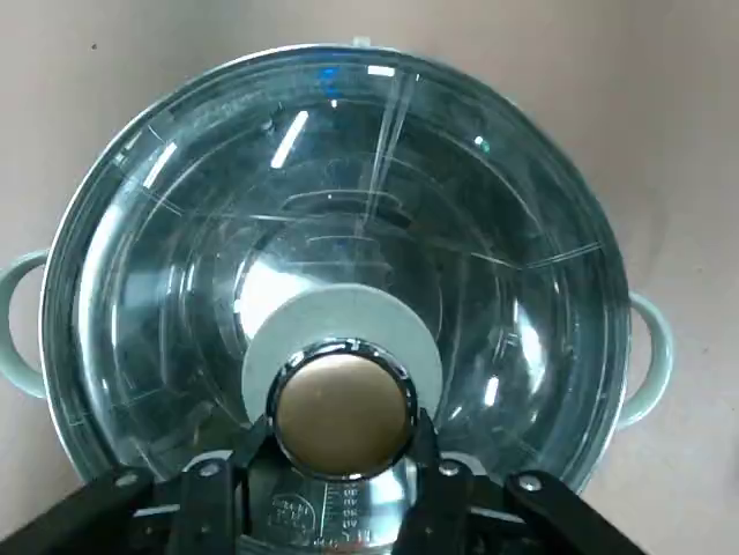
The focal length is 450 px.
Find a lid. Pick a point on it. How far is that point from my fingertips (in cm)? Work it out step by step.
Where the fingertips would meet: pixel (347, 429), depth ≈ 15.6 cm
Lid: pixel (301, 170), depth ≈ 17.7 cm
Forward = object depth − fingertip depth = 17.7 − 15.6 = 2.1 cm
Right of the fingertips ≈ -1.9 cm
Down from the fingertips ≈ -9.5 cm
Distance = √(forward² + right² + down²) = √(2.1² + (-1.9)² + (-9.5)²) = 9.9 cm
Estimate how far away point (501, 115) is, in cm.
16.2
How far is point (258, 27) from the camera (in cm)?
29.2
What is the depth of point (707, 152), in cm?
31.6
